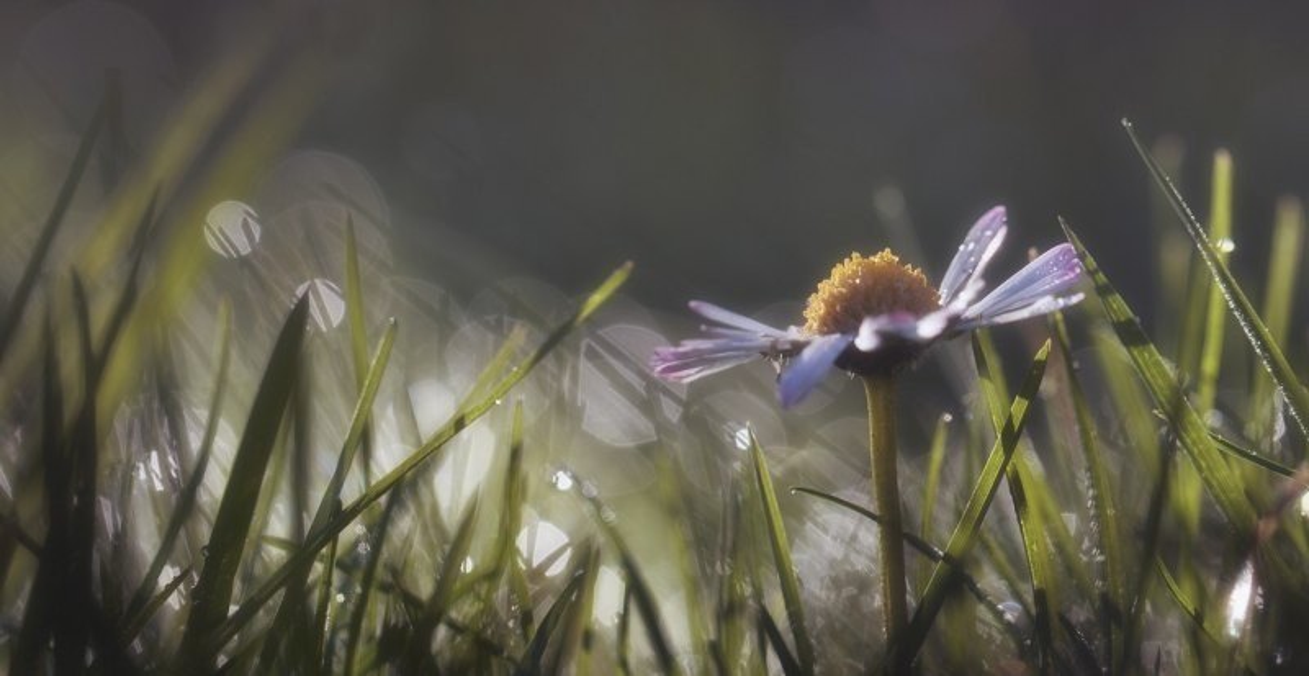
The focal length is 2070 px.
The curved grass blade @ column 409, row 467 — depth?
4 inches or so.

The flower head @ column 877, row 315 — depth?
5 inches or so.

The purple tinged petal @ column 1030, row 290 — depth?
4 inches or so.

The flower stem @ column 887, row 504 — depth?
4 inches or so.

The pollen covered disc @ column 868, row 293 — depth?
5 inches or so.

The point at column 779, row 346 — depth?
4 inches or so.

